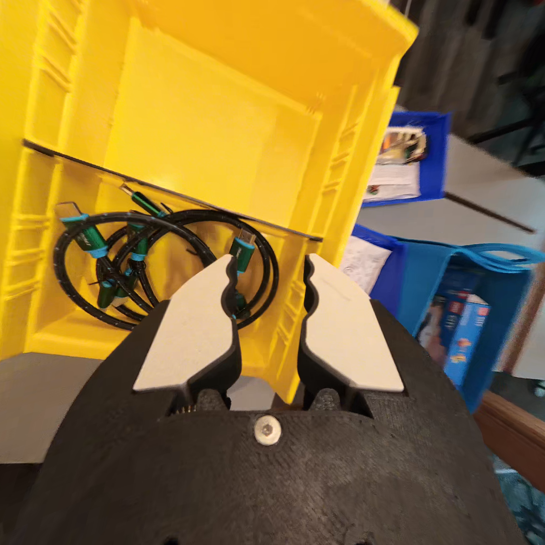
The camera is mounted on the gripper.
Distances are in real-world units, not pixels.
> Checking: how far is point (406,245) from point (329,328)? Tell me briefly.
Close to 55.9 cm.
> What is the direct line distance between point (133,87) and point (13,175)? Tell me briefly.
Somewhere around 12.8 cm.
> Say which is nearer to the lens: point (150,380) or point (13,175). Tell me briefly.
Point (150,380), it seems.
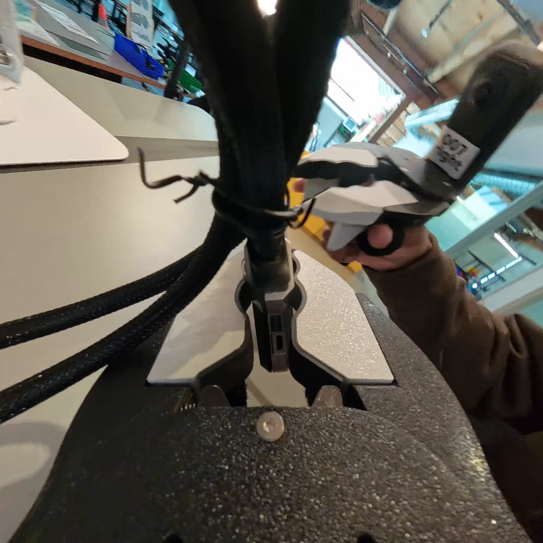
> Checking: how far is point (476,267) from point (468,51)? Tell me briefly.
Close to 311.2 cm.
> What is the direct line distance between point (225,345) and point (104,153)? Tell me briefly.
Somewhere around 28.2 cm.
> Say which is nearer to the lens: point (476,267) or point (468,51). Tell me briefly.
Point (468,51), it seems.
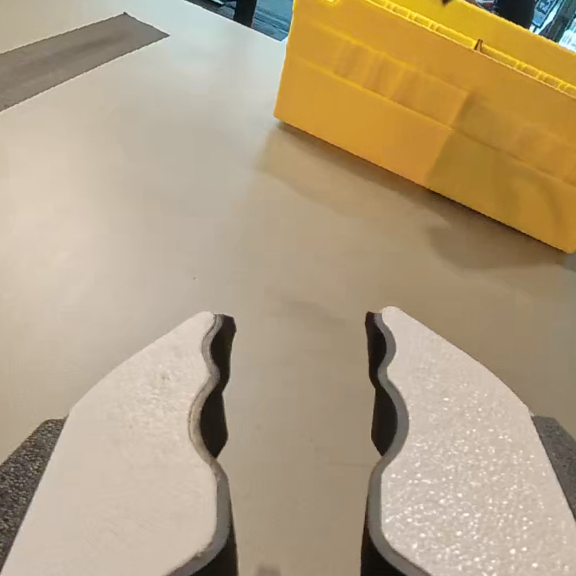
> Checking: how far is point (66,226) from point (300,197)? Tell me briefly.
Close to 15.9 cm.
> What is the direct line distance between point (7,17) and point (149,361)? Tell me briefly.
Somewhere around 46.3 cm.
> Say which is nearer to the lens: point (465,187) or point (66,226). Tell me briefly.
Point (66,226), it seems.
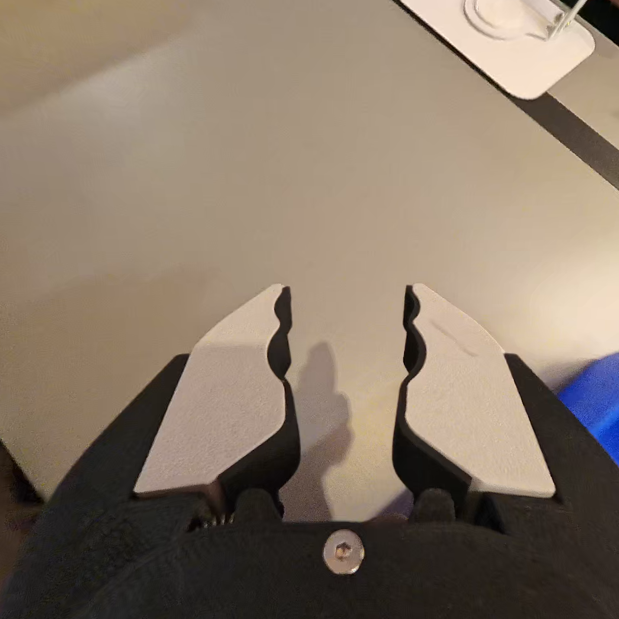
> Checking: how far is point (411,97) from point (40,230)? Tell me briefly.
Close to 38.3 cm.
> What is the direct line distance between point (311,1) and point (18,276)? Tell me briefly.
Somewhere around 42.4 cm.
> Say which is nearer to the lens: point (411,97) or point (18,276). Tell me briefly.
Point (18,276), it seems.
